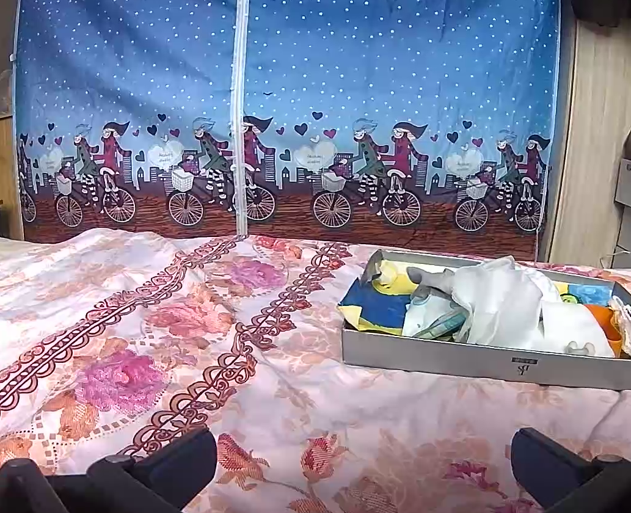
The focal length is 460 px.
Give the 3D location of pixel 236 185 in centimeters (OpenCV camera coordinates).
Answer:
(-19.6, -17.9, 112.1)

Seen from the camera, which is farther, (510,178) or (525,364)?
(510,178)

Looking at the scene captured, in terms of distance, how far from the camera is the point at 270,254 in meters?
0.68

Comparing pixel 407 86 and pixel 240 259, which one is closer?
pixel 240 259

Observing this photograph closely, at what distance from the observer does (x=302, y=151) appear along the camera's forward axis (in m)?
1.09

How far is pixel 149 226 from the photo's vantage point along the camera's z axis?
116.5 centimetres

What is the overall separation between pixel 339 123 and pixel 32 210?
0.92 meters

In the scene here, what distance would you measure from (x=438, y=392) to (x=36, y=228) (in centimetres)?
126.8

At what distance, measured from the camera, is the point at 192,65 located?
1025 mm

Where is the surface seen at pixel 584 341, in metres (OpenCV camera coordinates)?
(0.249, 0.072, 0.366)

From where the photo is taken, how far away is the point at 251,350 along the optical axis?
0.42 meters

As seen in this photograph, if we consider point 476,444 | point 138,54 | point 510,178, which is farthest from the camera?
point 510,178

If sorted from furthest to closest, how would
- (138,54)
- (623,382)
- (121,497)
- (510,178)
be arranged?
(510,178)
(138,54)
(623,382)
(121,497)

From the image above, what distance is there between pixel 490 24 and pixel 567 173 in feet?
1.52

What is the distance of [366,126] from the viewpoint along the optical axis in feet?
3.52

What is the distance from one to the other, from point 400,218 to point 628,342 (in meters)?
0.80

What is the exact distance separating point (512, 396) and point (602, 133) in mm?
1066

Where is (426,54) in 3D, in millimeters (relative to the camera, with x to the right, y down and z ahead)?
(257, -505, 1027)

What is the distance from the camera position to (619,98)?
1025mm

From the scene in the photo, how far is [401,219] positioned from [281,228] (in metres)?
0.30

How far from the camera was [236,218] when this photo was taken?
45.41 inches

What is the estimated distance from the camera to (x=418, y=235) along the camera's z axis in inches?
46.51
